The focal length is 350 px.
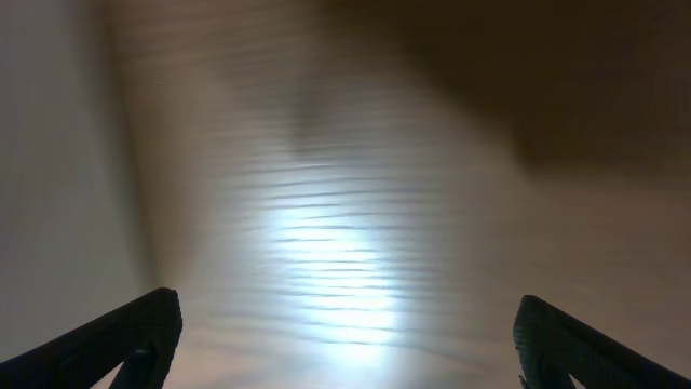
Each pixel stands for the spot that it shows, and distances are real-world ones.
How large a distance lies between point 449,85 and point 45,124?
17.2 cm

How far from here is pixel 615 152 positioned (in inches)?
5.08

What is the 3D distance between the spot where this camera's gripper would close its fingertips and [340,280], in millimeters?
69

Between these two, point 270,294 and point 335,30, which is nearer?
point 335,30

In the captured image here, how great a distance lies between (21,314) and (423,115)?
24.3cm

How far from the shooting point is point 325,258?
0.160 m

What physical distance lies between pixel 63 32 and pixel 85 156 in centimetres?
5.1

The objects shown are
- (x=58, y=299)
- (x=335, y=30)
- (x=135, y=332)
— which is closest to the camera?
(x=135, y=332)

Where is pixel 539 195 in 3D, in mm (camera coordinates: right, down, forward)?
(78, 1, 138)

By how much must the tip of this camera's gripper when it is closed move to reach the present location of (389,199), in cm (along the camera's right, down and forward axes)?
(2.0, -3.2, 5.2)

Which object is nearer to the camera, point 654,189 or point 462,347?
point 654,189

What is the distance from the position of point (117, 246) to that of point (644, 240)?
0.233 m

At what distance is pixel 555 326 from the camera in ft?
0.247

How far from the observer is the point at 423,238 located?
15.1cm

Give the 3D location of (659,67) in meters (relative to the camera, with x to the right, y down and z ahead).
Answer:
(0.108, -0.043, 0.118)

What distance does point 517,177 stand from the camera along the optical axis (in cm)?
13.7

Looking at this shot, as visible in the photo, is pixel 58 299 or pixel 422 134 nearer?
pixel 422 134

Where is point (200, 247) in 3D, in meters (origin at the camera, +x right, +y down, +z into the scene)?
(-0.068, 0.026, 0.167)

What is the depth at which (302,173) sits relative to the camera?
14.8cm

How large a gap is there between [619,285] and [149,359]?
0.575 feet

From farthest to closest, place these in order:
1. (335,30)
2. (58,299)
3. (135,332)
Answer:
(58,299), (335,30), (135,332)

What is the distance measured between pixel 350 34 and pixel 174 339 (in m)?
0.114

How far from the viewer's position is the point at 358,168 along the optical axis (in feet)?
0.472

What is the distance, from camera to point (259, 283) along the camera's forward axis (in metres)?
0.170

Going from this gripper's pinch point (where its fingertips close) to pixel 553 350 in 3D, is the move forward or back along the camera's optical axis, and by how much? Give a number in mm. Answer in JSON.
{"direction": "back", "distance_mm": 18}

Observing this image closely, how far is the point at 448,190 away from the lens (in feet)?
0.466

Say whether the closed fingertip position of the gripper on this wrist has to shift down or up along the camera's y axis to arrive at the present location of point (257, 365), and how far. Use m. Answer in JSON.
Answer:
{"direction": "down", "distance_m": 0.058}
